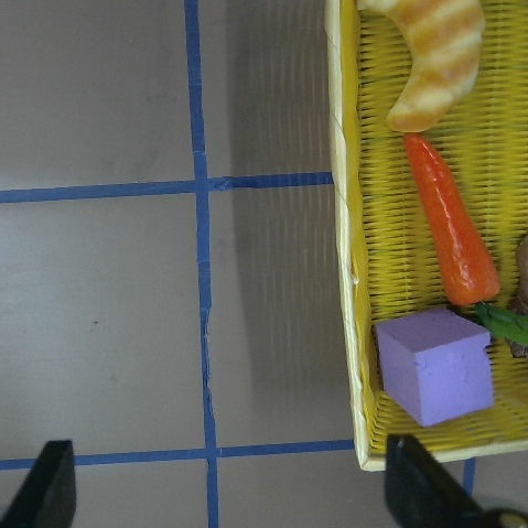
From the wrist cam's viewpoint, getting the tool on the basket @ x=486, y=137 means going up.
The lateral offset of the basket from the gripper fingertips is 22 cm right.
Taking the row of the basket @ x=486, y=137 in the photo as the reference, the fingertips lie below it.
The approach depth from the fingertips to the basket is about 25 cm.
